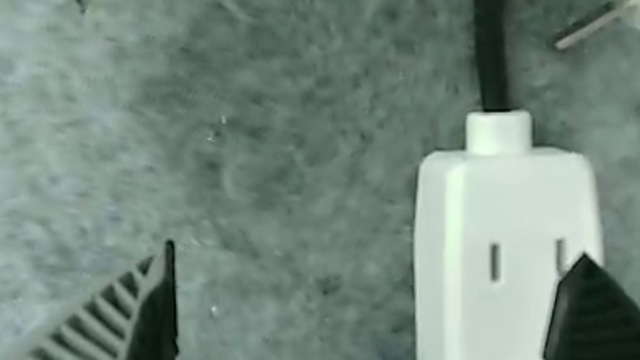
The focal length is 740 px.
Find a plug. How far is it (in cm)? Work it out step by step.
Location: (507, 214)
Endpoints: (414, 270), (565, 270)
Size in the image = 565 - 414 = 151 px
True size: about 2.3 cm
Distance from the camera = focal length * true size / size in the image = 740 * 2.3 / 151 = 11.3 cm
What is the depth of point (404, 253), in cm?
12.4
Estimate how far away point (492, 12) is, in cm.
11.3
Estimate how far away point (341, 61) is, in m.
0.11
